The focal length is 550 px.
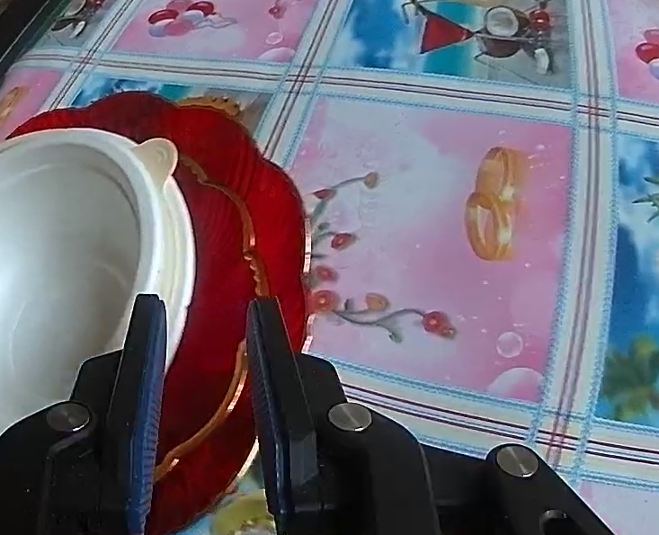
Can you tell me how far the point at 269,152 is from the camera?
253mm

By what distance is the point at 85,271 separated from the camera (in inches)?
8.03

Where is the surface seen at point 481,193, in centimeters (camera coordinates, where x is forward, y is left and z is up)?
(22.4, -6.4, 2.8)

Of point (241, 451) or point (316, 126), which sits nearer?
point (241, 451)

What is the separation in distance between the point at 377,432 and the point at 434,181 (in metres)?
0.164

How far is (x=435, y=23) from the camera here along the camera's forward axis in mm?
271

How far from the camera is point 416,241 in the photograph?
0.723ft

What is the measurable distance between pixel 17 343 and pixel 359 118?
0.181 metres

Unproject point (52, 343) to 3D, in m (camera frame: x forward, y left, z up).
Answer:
(0.198, 0.106, -0.033)

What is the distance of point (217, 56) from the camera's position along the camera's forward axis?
0.292 meters

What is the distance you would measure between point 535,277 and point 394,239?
2.32 inches

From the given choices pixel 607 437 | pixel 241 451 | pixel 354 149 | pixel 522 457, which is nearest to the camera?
pixel 522 457

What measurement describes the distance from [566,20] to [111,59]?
10.60 inches

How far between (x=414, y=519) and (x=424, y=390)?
13.0cm

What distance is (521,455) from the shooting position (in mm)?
80

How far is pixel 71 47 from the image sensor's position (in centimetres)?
31.7

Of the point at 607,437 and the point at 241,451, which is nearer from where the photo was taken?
the point at 241,451

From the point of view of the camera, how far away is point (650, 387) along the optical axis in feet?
0.582

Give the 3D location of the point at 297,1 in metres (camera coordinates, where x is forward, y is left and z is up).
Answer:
(0.302, 0.014, 0.156)

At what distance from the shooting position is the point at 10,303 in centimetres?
20.3

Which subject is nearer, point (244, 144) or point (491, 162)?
point (244, 144)

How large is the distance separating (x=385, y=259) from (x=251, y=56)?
14.5cm

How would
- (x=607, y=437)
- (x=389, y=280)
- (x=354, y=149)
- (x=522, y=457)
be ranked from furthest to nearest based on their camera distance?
(x=354, y=149), (x=389, y=280), (x=607, y=437), (x=522, y=457)
